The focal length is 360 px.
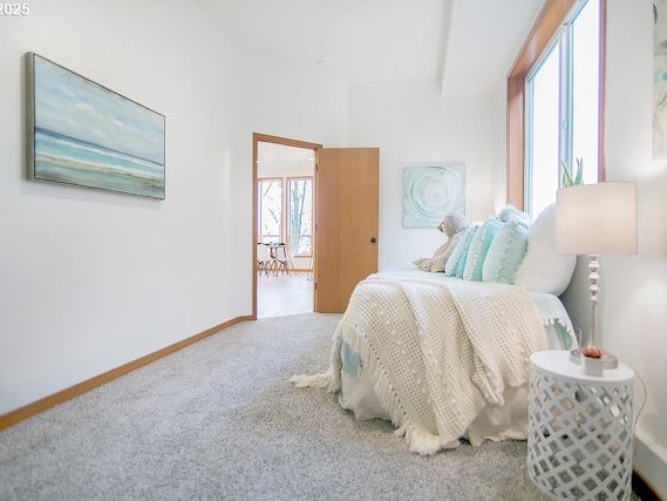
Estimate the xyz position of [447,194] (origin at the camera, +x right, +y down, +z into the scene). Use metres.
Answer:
(1.41, -0.70, 4.40)

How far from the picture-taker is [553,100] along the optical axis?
2786 millimetres

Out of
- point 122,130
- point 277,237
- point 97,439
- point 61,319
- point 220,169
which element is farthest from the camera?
point 277,237

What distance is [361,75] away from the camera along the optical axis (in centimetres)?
444

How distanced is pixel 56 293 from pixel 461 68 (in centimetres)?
387

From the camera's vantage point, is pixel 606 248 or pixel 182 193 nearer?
pixel 606 248

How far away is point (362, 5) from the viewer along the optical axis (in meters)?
3.04

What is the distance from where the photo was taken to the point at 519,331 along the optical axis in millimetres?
1511

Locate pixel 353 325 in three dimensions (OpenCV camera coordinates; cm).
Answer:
(10, 35, 170)

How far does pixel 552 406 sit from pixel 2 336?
234cm

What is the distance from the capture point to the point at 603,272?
149cm

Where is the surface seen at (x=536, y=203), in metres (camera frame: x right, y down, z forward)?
(1.84, -0.42, 3.18)

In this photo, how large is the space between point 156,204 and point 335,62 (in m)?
2.65

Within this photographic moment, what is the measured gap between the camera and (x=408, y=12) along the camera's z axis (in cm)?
312

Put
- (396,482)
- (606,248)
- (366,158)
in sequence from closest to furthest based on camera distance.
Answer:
(606,248), (396,482), (366,158)

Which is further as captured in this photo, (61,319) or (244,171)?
(244,171)

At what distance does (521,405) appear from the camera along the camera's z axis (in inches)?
60.7

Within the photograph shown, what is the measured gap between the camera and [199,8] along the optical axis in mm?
3166

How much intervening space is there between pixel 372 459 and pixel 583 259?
132 cm

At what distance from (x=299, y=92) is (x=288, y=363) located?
10.3ft

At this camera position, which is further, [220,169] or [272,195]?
[272,195]

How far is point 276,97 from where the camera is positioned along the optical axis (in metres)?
4.12

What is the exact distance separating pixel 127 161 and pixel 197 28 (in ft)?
5.00
